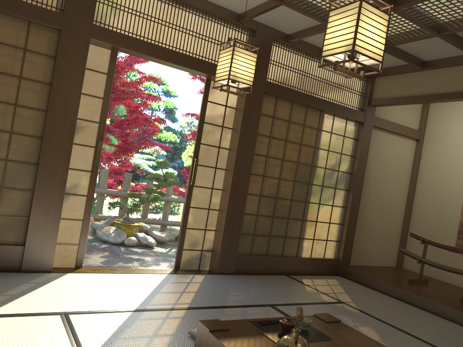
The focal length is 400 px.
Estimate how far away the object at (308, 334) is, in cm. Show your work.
Edge pixels: (249, 324), (331, 338)
Real size ≈ 48.4 cm
Apparent size = √((331 - 249)² + (338 - 324)²) = 83 px
Depth = focal length · real size / apparent size = 400 · 48.4 / 83 = 233.3 cm
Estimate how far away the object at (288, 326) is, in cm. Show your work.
Edge pixels: (279, 323), (295, 323)
Real size ≈ 9.4 cm
Apparent size = 295 - 279 = 16 px
Depth = focal length · real size / apparent size = 400 · 9.4 / 16 = 235.0 cm
